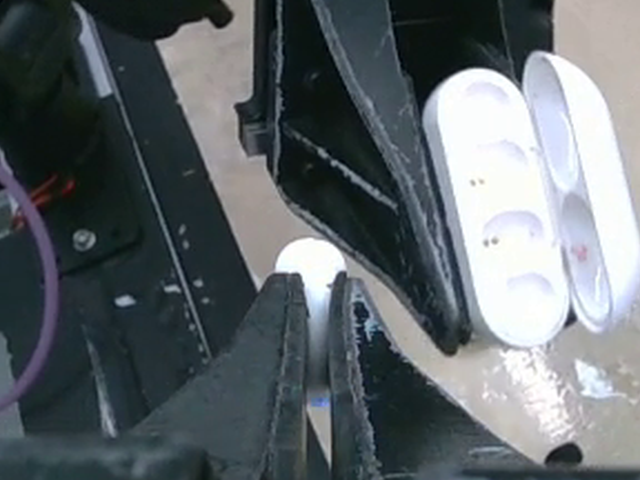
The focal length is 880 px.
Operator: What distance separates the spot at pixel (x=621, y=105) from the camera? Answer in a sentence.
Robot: The spot at pixel (x=621, y=105) appears at a camera distance of 526 mm.
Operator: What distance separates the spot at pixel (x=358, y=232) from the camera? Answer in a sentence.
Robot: The spot at pixel (x=358, y=232) appears at a camera distance of 238 mm.
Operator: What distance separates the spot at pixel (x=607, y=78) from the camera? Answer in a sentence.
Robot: The spot at pixel (x=607, y=78) appears at a camera distance of 538 mm.
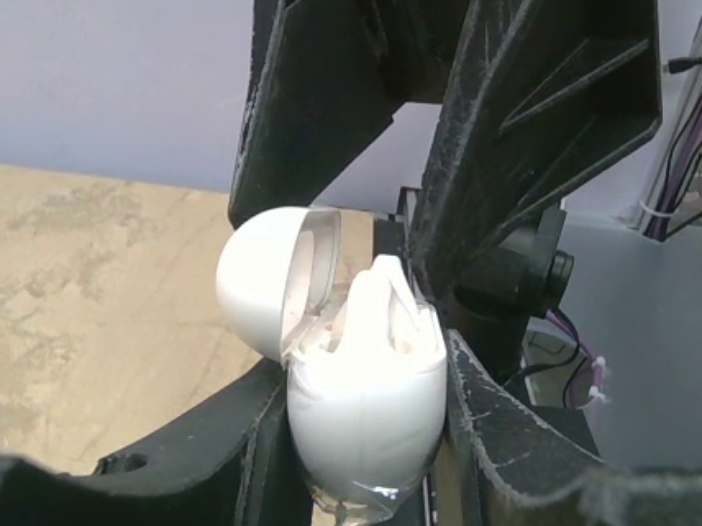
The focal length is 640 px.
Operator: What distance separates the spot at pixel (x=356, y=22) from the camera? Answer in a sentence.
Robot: The spot at pixel (x=356, y=22) appears at a camera distance of 182 mm.
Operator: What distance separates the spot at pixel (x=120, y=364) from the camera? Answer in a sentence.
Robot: The spot at pixel (x=120, y=364) appears at a camera distance of 477 mm.
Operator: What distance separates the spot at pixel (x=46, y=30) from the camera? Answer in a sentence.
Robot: The spot at pixel (x=46, y=30) appears at a camera distance of 669 mm.
